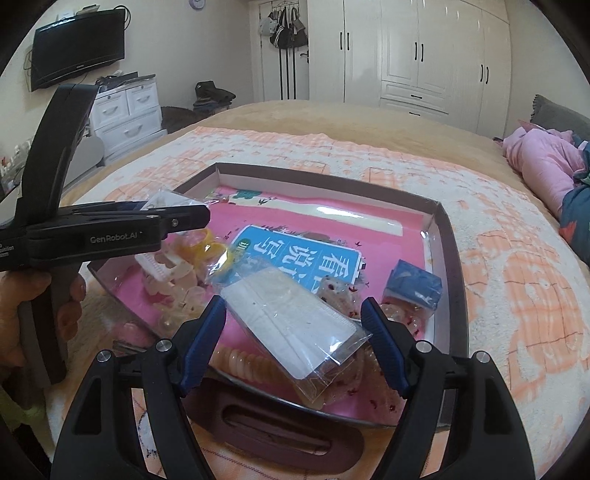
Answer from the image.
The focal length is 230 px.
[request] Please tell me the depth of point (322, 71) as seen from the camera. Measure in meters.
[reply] About 1.931 meters.
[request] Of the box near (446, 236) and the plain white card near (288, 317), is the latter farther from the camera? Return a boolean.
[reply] False
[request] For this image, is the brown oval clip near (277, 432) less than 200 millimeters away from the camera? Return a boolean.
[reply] True
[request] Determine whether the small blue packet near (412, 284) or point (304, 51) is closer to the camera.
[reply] The small blue packet near (412, 284).
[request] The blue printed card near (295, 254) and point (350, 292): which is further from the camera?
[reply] The blue printed card near (295, 254).
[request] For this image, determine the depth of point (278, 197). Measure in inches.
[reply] About 11.2 inches.
